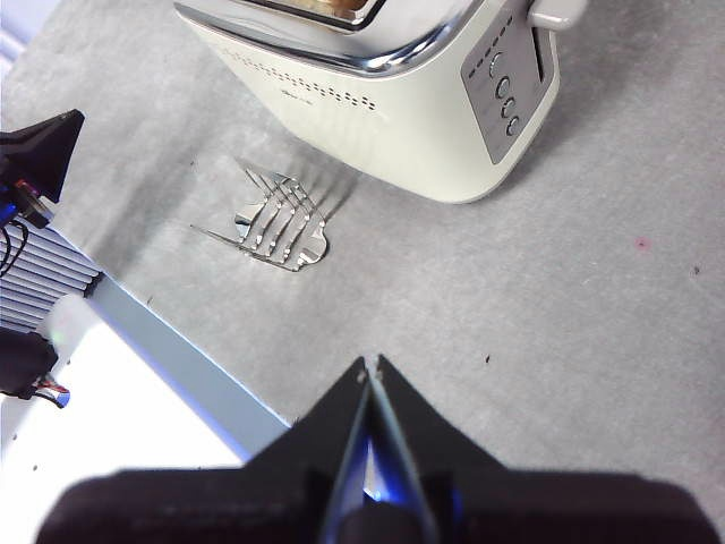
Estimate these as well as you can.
- is the rack at pixel x=275, y=219 more distant from the lens than point x=385, y=112
(yes/no)
- Yes
- Could you tell me how far apart point x=220, y=109 and the rack at pixel x=275, y=219 really are?
- Approximately 168 millimeters
- Find which of point x=409, y=43 and point x=385, y=236 lies farther from the camera.
- Point x=385, y=236
- Measure point x=599, y=207 to point x=385, y=112, straight line.
- Approximately 180 millimeters
- In the actual world, point x=385, y=236 is how far from point x=657, y=60?
- Approximately 248 millimeters
- Depth estimate for point x=168, y=322, please.
- Approximately 497 millimeters
- What's the z-distance of point x=657, y=60 from the camera?
- Approximately 391 millimeters
